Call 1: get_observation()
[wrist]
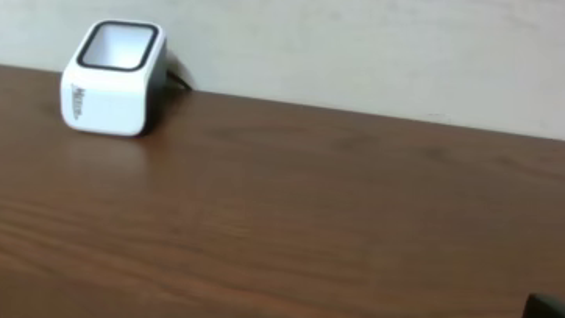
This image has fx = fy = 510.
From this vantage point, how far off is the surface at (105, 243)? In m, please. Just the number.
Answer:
0.363
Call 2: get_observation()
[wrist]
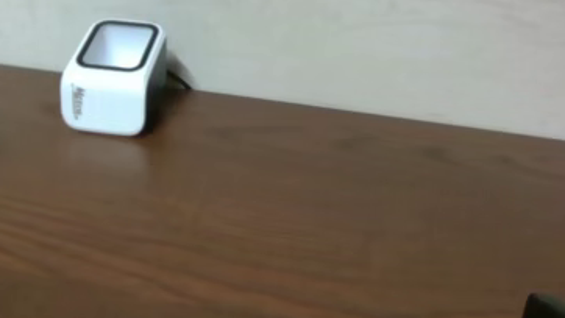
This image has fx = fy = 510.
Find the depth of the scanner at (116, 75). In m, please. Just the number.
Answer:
0.486
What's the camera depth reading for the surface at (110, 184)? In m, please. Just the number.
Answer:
0.430
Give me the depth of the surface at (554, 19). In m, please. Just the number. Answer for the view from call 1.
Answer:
0.535
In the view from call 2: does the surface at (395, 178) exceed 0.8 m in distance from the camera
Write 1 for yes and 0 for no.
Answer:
0
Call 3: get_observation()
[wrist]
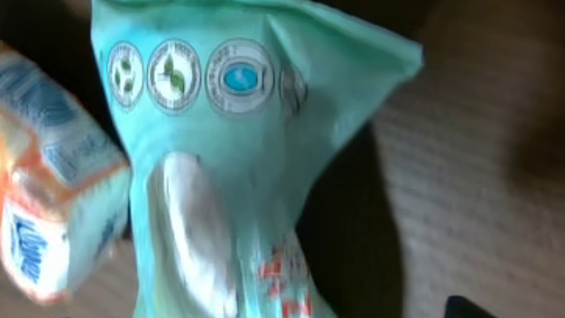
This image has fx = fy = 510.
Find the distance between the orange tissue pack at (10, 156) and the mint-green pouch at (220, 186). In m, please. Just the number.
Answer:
0.056
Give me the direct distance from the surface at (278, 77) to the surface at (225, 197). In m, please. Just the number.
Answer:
0.026
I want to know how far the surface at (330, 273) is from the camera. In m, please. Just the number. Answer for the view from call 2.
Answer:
0.361
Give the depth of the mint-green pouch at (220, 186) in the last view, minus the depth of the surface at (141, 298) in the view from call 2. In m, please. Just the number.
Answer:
-0.220
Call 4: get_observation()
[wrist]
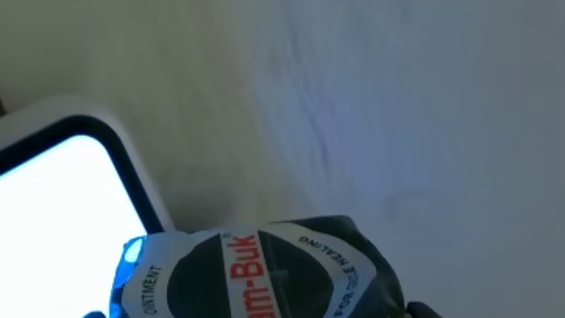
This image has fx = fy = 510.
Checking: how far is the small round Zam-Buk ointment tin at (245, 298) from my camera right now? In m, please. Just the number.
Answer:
0.083
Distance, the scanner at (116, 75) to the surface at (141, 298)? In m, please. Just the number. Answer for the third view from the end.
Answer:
0.249
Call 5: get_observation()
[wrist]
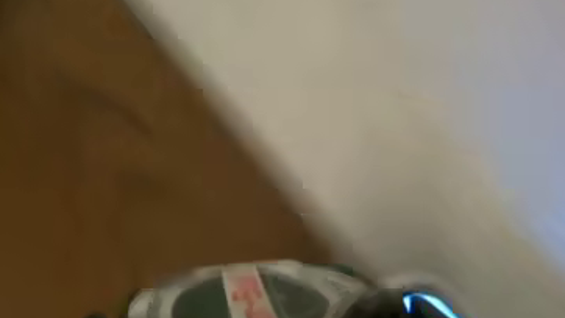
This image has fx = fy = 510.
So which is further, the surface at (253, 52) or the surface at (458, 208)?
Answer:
surface at (253, 52)
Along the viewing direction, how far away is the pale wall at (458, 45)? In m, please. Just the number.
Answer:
0.253
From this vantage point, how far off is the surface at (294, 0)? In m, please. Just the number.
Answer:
0.314
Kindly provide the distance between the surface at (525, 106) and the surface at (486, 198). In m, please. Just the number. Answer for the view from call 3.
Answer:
0.023
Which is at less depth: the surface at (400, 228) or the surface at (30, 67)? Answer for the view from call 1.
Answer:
surface at (400, 228)
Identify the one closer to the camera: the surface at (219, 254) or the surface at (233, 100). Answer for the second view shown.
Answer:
surface at (219, 254)
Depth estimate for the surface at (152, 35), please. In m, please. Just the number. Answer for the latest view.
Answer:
0.418
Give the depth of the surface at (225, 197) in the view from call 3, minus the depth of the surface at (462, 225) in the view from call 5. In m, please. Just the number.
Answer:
-0.190
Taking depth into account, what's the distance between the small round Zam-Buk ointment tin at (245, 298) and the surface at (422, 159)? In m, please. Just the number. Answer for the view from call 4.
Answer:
0.119
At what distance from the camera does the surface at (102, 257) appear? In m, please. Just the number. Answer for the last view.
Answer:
0.299
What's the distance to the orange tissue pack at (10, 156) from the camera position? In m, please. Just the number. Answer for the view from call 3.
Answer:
0.118
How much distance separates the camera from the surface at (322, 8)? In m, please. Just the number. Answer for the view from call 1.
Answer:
0.561
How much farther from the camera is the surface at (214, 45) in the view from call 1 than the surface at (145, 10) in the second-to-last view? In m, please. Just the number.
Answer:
0.414
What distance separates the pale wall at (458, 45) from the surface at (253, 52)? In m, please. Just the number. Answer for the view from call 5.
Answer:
0.152
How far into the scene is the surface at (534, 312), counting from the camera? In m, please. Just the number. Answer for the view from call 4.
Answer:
0.199
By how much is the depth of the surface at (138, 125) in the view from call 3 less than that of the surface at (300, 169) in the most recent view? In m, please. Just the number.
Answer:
0.264
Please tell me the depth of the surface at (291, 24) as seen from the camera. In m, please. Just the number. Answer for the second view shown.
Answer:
0.573
